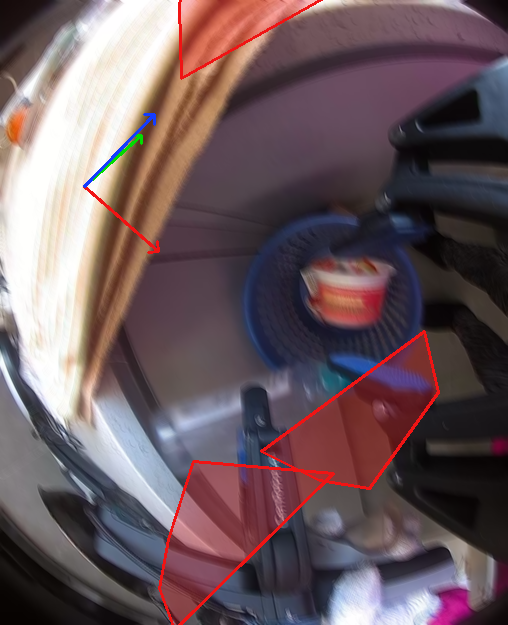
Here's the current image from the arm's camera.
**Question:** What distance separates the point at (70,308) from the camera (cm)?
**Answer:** It's roughly 10.7 cm from the lens.

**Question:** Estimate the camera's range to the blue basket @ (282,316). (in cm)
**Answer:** The depth is 42.9 cm.

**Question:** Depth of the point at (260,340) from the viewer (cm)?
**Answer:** 36.8 cm or so.

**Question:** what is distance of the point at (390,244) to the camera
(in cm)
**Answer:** I'd say 7.8 cm.

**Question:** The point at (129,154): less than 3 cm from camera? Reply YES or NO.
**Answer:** NO.

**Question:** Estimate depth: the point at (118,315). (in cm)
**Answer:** 13.1 cm or so.

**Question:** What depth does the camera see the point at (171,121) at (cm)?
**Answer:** 6.8 cm, roughly.

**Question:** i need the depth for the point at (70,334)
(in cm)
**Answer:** That's 11.4 cm.

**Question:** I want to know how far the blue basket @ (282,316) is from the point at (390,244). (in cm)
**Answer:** roughly 35.3 cm

